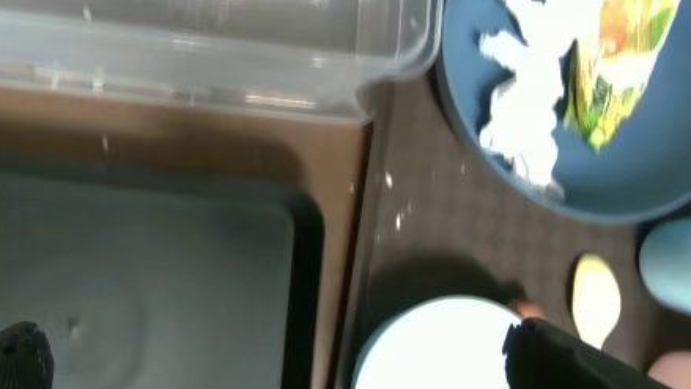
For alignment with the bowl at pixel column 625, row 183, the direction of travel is right.
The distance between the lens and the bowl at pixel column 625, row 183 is 13.0 inches.
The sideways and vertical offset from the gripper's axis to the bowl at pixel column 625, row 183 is 9.0 inches to the right and 3.3 inches down.
